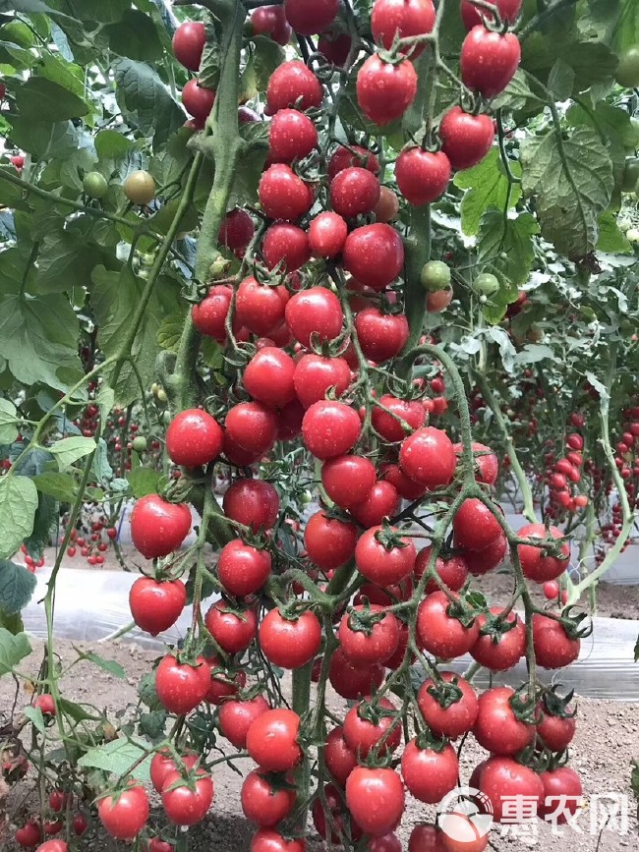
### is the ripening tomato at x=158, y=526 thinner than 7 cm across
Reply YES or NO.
YES

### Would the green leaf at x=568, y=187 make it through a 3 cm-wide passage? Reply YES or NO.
NO

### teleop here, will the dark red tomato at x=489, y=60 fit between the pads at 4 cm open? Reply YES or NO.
YES

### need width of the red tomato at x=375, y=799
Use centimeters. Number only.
2.8

